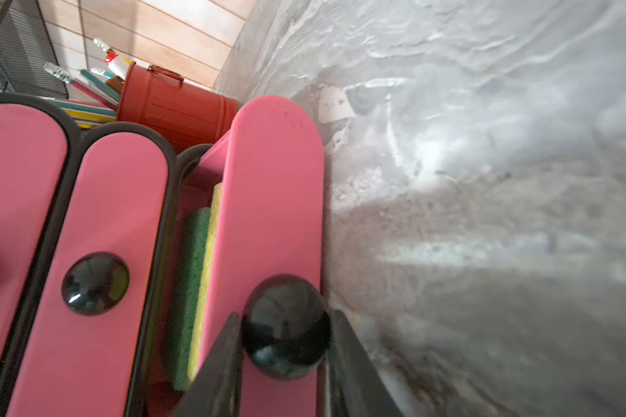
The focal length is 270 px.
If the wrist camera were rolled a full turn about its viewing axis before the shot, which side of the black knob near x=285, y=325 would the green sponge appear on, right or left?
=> left
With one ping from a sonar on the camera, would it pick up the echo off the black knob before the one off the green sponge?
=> yes
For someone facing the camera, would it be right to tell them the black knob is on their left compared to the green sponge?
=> yes
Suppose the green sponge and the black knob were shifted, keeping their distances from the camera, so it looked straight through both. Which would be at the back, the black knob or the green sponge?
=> the green sponge
